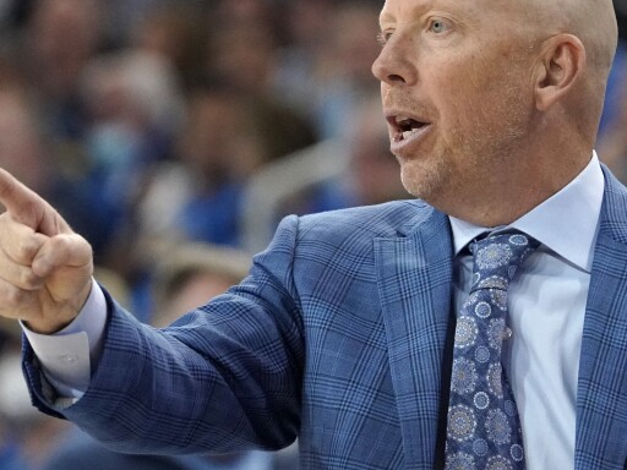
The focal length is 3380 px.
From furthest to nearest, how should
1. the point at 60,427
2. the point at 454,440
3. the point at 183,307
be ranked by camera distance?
1. the point at 60,427
2. the point at 183,307
3. the point at 454,440

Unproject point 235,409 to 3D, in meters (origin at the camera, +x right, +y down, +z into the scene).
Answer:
(-0.10, 0.23, 4.54)

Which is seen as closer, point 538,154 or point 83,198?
point 538,154

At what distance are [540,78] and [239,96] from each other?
393 inches

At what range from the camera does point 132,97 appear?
15973 mm

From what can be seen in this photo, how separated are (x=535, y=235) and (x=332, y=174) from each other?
7511 mm

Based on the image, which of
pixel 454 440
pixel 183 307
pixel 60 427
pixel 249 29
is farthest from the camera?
pixel 249 29

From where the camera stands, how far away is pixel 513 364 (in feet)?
15.0

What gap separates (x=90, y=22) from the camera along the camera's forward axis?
17.9 m

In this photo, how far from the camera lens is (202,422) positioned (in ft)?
14.6

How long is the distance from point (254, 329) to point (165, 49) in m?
11.8

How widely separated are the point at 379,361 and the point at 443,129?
34 cm

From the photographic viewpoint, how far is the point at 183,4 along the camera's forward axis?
16877mm

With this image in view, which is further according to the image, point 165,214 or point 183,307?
point 165,214

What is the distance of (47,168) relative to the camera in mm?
14490

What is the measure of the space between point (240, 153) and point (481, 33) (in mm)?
8546

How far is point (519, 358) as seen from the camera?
457 centimetres

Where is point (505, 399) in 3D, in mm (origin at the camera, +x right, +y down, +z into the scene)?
(252, 217, 4456)

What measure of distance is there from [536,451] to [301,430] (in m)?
0.37

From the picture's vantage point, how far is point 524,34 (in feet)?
15.1

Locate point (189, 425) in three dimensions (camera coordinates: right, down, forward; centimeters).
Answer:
(-16, 25, 444)

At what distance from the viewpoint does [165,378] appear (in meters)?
4.33

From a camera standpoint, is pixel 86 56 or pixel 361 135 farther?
pixel 86 56
